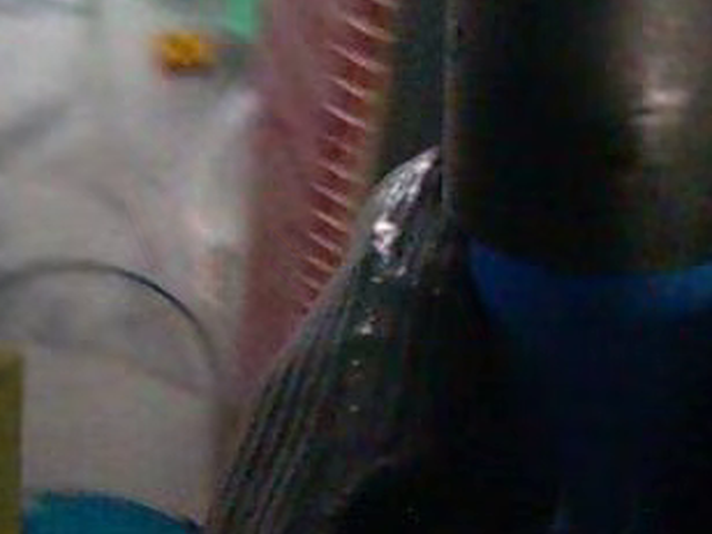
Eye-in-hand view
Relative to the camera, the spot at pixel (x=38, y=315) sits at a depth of 101.5 centimetres.
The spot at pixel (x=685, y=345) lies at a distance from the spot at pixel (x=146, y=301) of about 100.9 centimetres.
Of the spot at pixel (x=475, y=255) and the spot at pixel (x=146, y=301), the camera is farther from the spot at pixel (x=146, y=301).
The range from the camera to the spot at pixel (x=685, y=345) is 6.4 centimetres.
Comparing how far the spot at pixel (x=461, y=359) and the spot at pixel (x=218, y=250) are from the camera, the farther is the spot at pixel (x=218, y=250).
